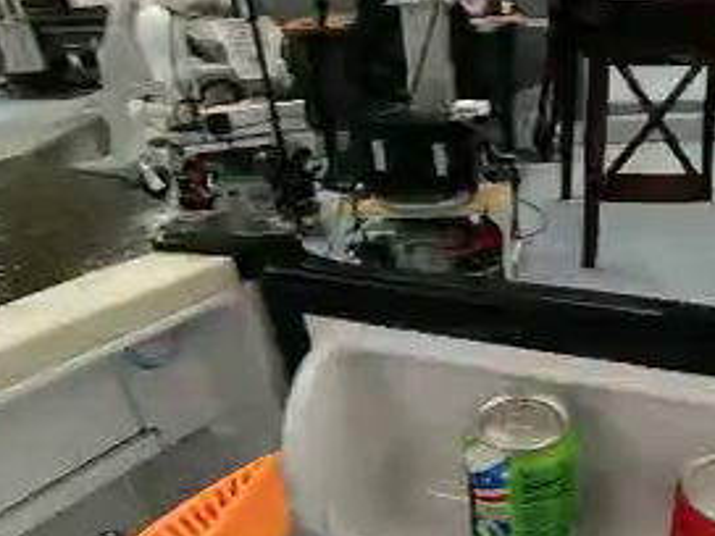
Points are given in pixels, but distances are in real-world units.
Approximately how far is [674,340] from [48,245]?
39.1 cm

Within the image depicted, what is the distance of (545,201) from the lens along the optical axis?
266.8cm

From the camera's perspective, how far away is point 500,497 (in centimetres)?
31.2

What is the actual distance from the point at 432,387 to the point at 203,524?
25.1 cm

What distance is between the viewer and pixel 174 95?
2489 mm

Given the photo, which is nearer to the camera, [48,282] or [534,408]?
[534,408]

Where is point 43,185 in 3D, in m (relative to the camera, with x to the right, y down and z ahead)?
(-0.237, -0.061, 0.595)

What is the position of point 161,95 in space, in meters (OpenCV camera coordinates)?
(-0.628, -0.576, 2.502)

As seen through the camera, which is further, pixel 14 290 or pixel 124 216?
pixel 124 216

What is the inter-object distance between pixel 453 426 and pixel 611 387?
11.9 cm

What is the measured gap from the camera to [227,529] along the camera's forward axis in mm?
154

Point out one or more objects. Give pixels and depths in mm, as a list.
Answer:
- green can (521, 487): 306 mm

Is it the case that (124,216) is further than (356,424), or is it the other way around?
(124,216)

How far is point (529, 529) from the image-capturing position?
31.6 cm

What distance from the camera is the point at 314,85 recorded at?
9.368 ft

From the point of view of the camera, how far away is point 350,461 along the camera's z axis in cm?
40.9

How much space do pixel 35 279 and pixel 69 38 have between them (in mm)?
5789

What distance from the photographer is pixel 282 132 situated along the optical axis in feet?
8.028
